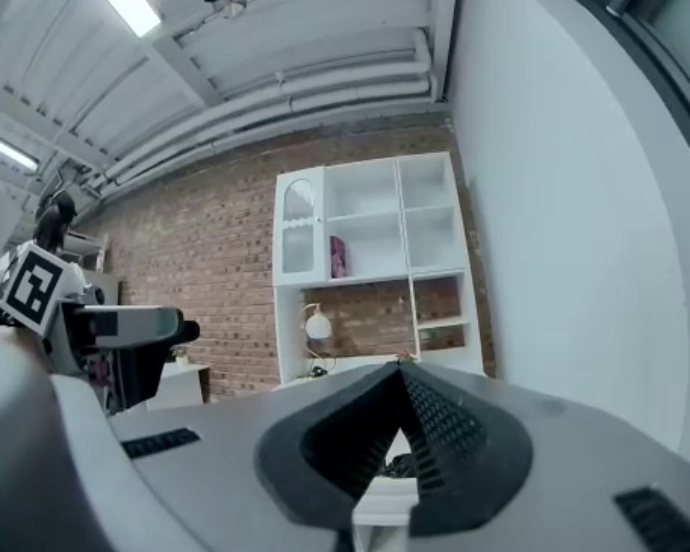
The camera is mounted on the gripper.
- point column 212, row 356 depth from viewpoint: 175cm
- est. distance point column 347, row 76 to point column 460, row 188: 103cm
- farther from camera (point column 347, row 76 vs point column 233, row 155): point column 233, row 155
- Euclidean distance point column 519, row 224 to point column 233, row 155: 225cm
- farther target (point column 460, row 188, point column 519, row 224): point column 460, row 188
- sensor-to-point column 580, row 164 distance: 33cm
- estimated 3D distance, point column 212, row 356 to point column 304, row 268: 122cm
